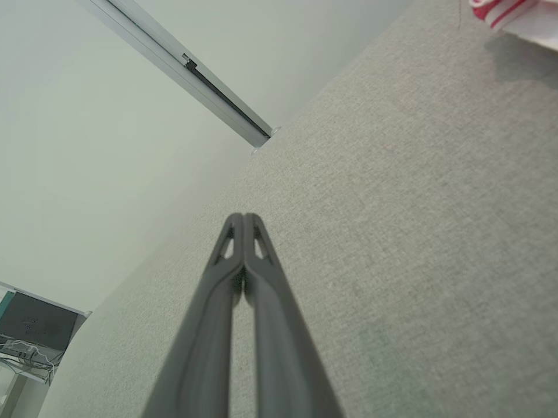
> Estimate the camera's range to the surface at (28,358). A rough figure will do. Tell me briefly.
From the viewpoint of this photo, the surface at (28,358) is 154 centimeters away.
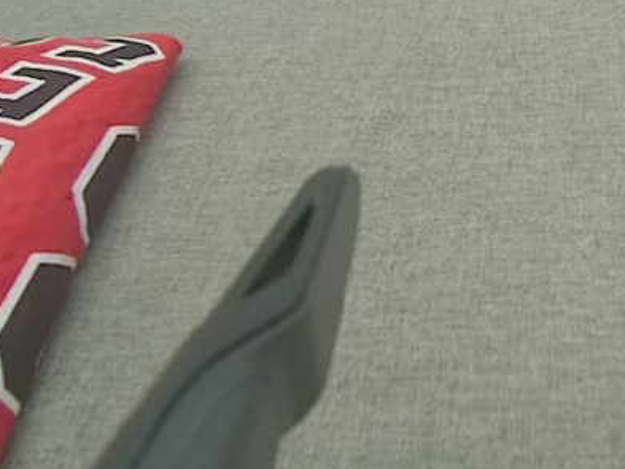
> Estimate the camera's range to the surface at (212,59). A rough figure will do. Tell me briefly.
From the viewpoint of this photo, the surface at (212,59) is 28 centimeters away.
